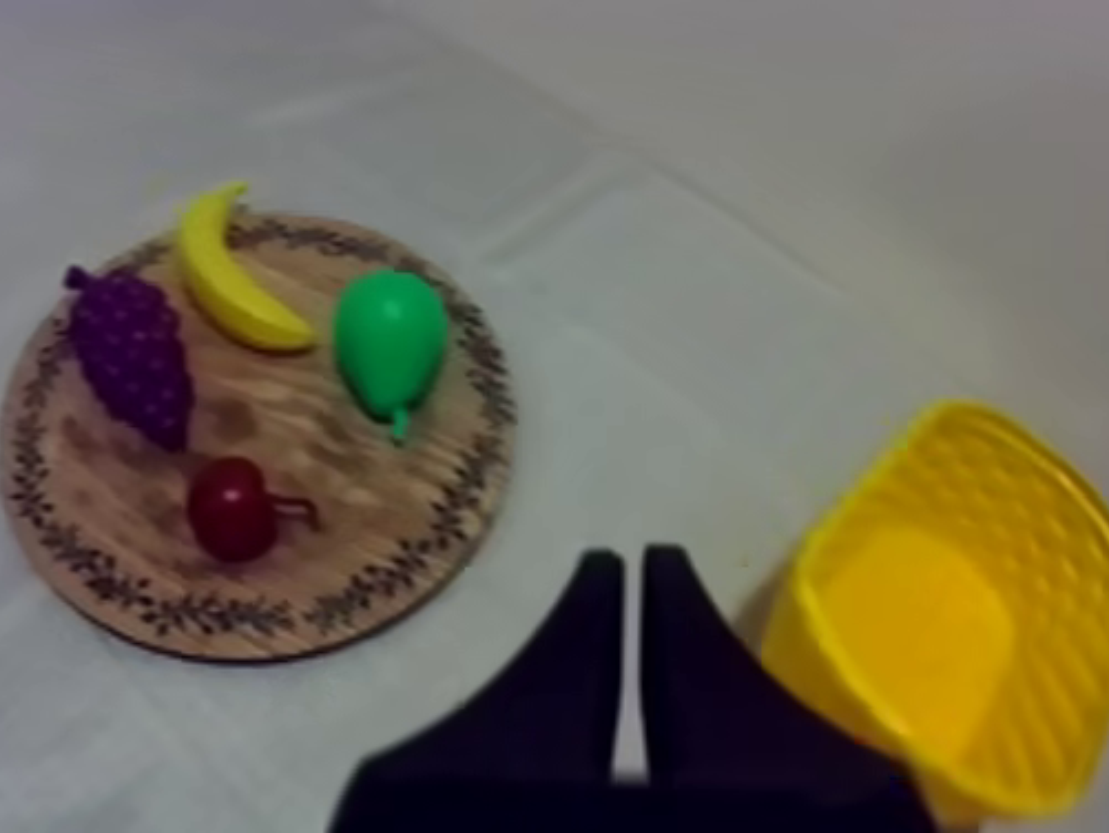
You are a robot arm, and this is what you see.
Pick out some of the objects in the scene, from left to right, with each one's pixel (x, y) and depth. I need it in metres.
round wooden board: [94, 508], 0.372 m
purple toy grapes: [122, 326], 0.388 m
yellow toy banana: [218, 284], 0.447 m
red toy cherry: [231, 512], 0.367 m
green toy pear: [390, 328], 0.437 m

